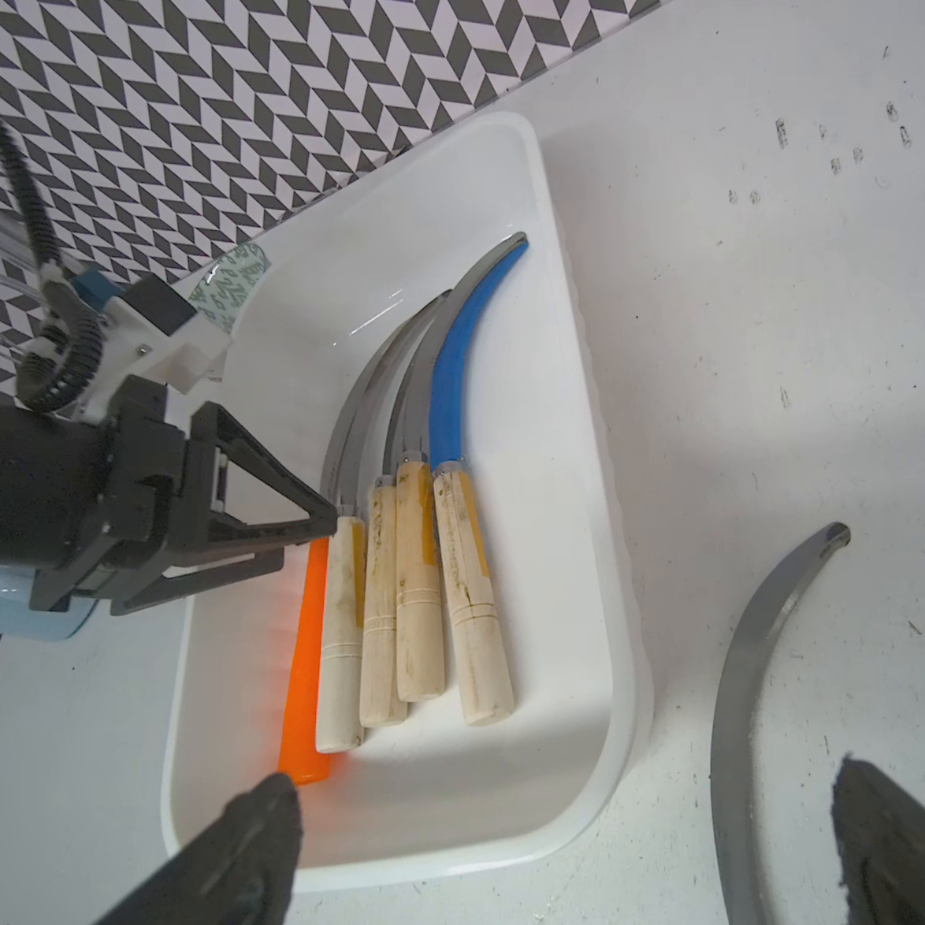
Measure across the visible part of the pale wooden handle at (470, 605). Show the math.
True span ≈ 13.2 cm
Edges: (445, 462), (491, 721)
Span in pixels = √((491 − 445)² + (721 − 462)²) = 263 px
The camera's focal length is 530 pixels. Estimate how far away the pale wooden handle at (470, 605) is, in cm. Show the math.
Depth = focal length × true span / span in pixels = 530 × 13.2 / 263 = 26.6 cm
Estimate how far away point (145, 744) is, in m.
0.370
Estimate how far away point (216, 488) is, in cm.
23.8
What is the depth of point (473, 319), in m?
0.347
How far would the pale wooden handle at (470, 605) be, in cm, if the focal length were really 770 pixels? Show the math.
Depth = focal length × true span / span in pixels = 770 × 13.2 / 263 = 38.6 cm
